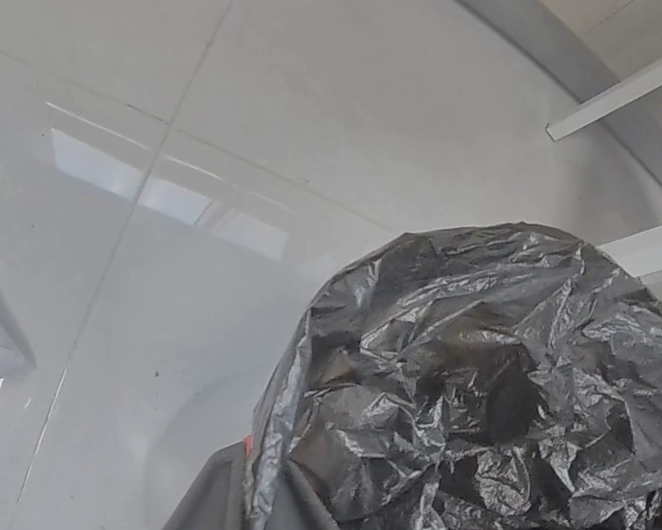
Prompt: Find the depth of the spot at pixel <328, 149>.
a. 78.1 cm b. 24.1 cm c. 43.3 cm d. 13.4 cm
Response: c

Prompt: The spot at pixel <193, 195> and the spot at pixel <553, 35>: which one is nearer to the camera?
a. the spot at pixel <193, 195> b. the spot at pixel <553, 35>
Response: a

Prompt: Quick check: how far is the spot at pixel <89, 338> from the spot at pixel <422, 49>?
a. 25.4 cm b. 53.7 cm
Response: b

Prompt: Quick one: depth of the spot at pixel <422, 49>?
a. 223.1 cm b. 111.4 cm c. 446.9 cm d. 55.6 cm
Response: d

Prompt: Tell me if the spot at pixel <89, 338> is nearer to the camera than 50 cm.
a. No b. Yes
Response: b

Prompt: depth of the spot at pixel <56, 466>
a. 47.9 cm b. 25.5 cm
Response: b

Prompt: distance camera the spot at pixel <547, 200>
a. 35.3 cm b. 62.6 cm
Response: b

